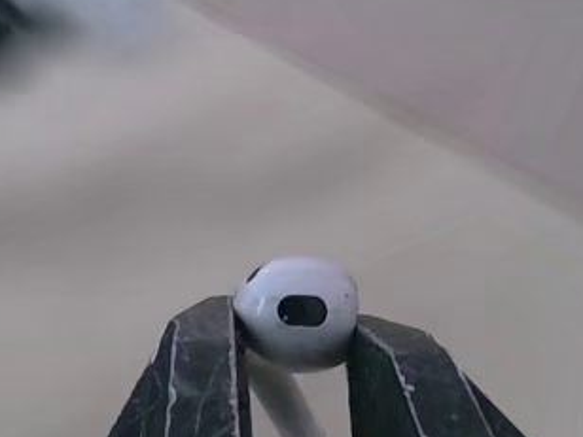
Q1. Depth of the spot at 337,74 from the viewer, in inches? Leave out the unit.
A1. 14.5

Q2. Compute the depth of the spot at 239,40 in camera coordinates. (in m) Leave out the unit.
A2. 0.401

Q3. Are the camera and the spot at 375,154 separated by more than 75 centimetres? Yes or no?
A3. No

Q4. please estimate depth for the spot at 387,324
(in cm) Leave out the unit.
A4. 9.5

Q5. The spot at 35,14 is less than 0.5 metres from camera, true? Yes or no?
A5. Yes

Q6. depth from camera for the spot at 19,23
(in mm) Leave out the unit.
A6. 230

